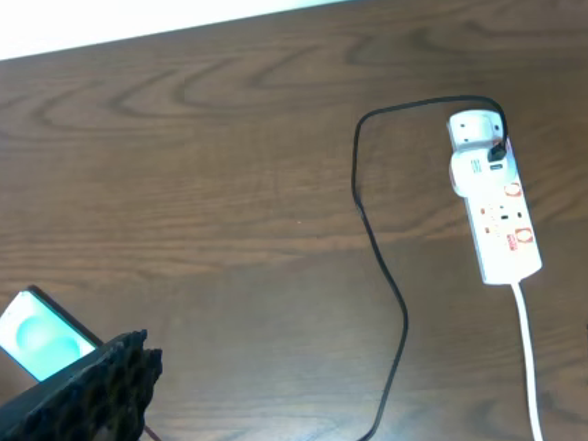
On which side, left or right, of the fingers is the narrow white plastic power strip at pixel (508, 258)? Right.
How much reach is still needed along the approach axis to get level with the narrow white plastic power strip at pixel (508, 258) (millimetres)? About 347 mm.
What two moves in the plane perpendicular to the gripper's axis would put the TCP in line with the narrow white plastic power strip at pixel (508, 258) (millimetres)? 165 mm right; 196 mm down.
